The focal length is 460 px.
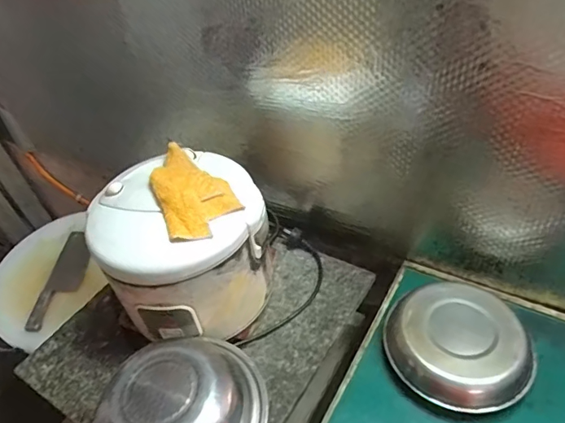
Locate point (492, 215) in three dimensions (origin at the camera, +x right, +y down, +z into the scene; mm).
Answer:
(323, 7, 710)

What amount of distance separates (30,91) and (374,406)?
4.013ft

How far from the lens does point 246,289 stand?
704mm

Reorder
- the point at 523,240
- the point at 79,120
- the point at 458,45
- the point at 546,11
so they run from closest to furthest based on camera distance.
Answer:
the point at 546,11, the point at 458,45, the point at 523,240, the point at 79,120

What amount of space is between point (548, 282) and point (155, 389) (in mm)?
613

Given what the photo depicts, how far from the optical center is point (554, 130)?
0.587 m

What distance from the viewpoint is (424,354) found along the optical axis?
652 millimetres

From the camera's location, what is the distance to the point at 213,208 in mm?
642

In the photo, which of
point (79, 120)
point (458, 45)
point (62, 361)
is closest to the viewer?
point (458, 45)

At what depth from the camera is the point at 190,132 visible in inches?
38.73

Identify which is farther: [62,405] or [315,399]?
[315,399]

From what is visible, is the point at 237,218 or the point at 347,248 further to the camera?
the point at 347,248

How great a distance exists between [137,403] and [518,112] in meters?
0.598

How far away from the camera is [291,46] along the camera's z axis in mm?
709

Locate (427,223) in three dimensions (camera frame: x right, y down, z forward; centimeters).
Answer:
(26.9, 2.2, 86.3)

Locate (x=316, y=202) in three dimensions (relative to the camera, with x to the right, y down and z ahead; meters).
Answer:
(0.069, -0.019, 0.944)

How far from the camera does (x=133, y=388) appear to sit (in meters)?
0.567

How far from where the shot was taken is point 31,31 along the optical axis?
4.036 feet

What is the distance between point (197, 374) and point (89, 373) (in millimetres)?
293

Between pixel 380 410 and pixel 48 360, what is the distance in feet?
1.814

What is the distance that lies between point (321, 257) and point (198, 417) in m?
0.415

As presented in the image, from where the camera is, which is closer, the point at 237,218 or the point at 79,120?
the point at 237,218

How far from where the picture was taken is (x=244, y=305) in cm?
71.4
